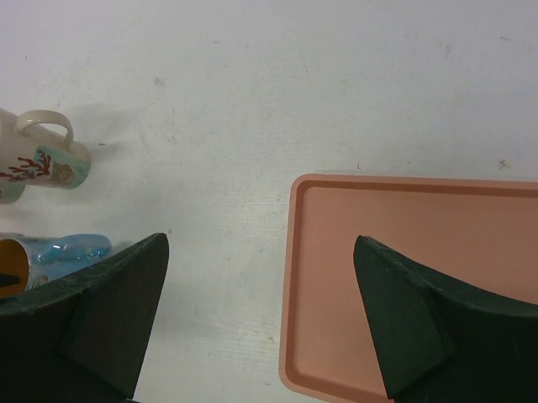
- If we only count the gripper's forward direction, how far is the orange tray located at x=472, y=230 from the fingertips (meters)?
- ~0.104 m
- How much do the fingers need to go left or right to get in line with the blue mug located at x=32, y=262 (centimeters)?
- 25.4 cm left
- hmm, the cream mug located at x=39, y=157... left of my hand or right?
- left
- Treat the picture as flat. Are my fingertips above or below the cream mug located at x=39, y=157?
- below
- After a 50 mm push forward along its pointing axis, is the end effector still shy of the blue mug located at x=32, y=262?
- yes
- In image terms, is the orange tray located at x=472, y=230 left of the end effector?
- no
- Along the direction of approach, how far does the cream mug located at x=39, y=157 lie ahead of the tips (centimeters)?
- ~23.1 cm
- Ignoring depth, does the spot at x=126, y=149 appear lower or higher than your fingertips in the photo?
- higher
